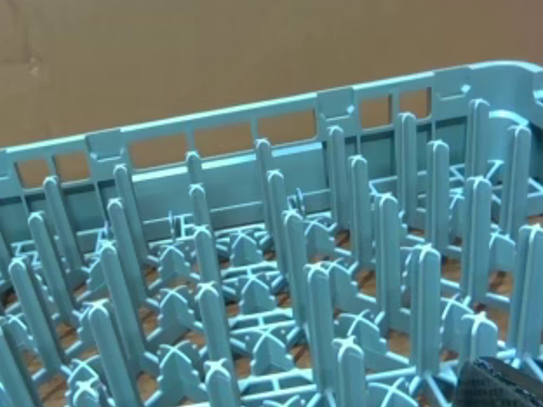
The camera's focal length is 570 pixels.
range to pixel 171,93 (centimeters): 58.4
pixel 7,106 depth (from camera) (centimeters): 56.1
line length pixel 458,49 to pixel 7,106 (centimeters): 47.7
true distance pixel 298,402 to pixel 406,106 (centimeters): 27.0
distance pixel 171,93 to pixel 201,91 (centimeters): 3.1
